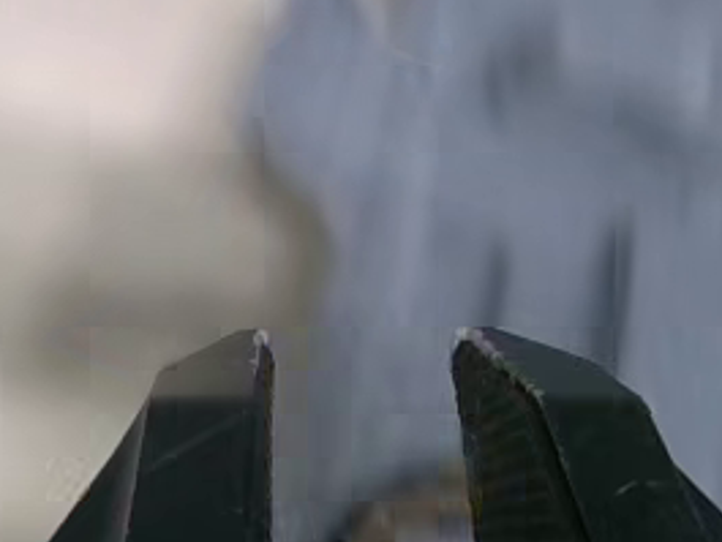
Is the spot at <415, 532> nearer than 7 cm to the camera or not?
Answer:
No.
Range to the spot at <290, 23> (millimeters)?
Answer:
161 mm.
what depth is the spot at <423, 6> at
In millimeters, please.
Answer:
184 mm.
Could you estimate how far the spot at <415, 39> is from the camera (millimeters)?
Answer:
180 mm.
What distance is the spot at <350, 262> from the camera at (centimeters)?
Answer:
15.8 cm.
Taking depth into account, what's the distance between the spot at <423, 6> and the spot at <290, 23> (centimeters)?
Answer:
3.2 cm.
